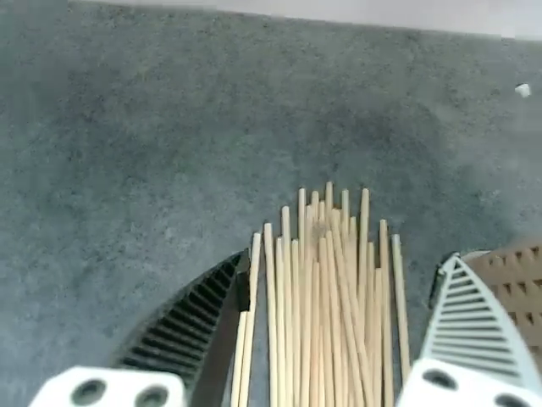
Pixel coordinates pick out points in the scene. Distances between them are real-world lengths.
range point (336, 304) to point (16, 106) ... 29.8 cm
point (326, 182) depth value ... 31.1 cm
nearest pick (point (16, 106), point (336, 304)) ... point (336, 304)
